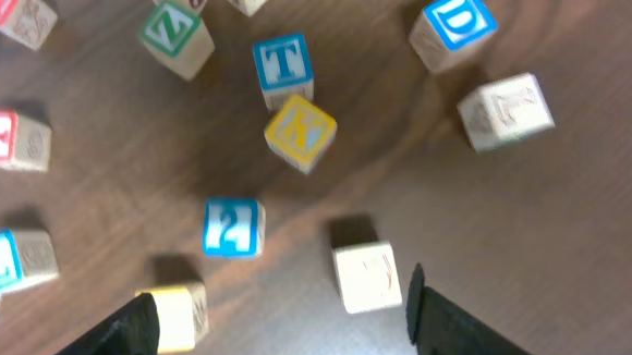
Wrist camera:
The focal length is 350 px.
### Would a block dropped immediately to the image-left of the red-lettered cube at (8, 145) crowd the space between the red-lettered cube at (8, 145) and the skewed yellow cube at (301, 130)? Return JSON.
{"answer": "no"}

### Which way, right or left, should the red-lettered cube at (8, 145) be pushed, as seen from the camera, to bring it to the middle of the picture? Return JSON.
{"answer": "right"}

